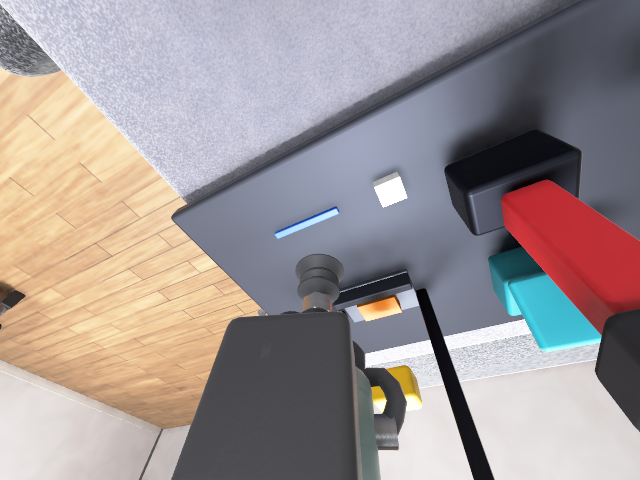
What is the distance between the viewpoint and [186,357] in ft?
8.661

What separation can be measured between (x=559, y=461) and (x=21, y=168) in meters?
4.065

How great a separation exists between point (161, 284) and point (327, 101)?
6.668ft

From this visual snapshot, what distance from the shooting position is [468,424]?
15.96 inches

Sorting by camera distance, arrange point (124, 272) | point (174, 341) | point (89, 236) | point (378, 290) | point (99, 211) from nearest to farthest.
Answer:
1. point (378, 290)
2. point (99, 211)
3. point (89, 236)
4. point (124, 272)
5. point (174, 341)

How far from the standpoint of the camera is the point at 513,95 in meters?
0.373

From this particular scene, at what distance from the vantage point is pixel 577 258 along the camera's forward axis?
0.250 meters

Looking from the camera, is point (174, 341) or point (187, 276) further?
point (174, 341)

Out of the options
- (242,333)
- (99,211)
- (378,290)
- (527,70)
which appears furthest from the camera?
(99,211)

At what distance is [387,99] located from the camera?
1.313 feet

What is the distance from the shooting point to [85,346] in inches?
102.02

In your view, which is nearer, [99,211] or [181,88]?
[181,88]

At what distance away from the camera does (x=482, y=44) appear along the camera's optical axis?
371 mm

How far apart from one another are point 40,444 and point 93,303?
2247mm

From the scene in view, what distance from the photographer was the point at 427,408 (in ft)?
8.679

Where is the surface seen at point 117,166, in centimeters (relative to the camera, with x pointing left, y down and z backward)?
(107.5, -39.0, -139.5)

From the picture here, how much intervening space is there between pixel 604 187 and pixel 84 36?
0.861 meters

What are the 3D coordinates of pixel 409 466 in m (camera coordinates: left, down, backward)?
(-0.814, 2.060, -2.391)

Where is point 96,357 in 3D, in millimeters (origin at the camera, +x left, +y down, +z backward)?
(2314, 1217, -2722)

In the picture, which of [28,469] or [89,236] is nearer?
[89,236]

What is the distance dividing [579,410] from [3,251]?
4522 mm

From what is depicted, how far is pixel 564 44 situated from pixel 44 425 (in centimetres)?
491.4

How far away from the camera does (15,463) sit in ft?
8.863
